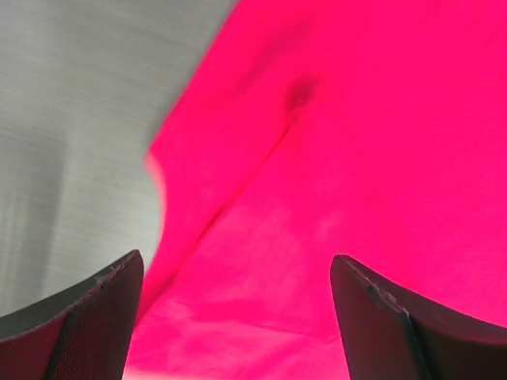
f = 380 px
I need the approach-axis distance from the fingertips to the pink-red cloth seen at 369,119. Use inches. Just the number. 4.2
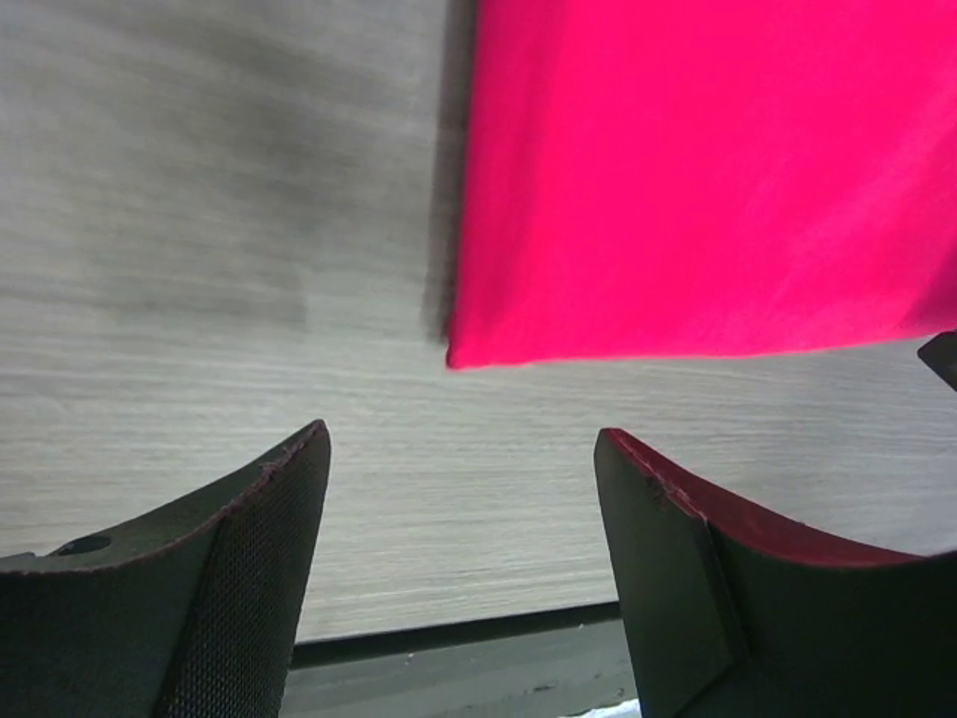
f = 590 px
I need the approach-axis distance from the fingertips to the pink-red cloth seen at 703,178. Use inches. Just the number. 2.8
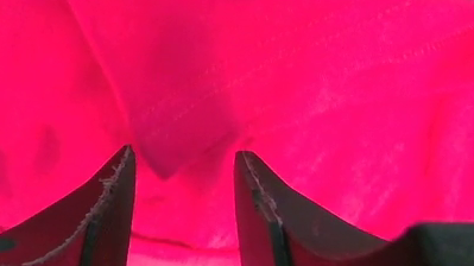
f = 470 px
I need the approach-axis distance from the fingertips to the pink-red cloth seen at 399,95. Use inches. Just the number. 1.0
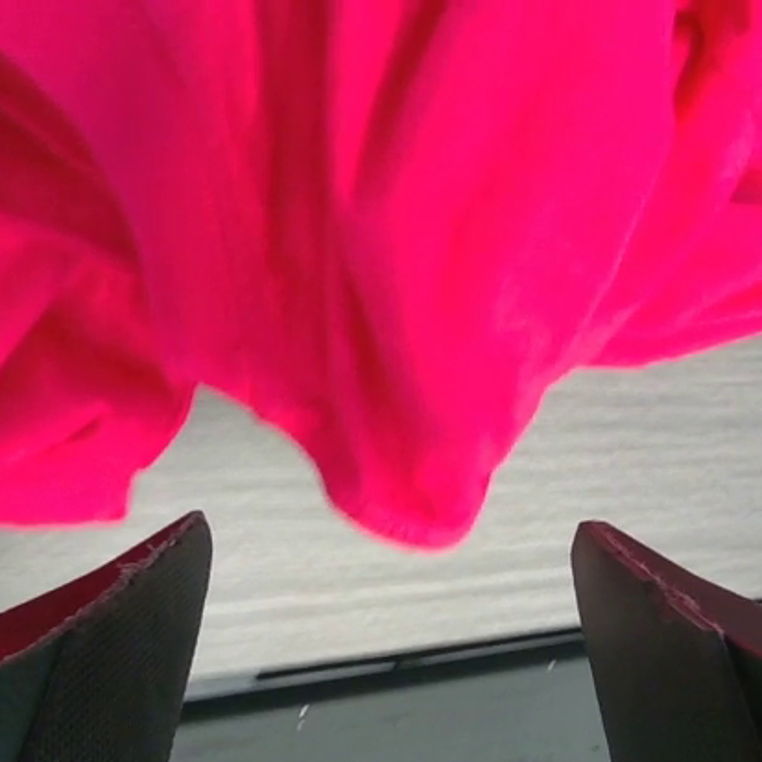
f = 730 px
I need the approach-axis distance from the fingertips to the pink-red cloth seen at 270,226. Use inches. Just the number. 2.5
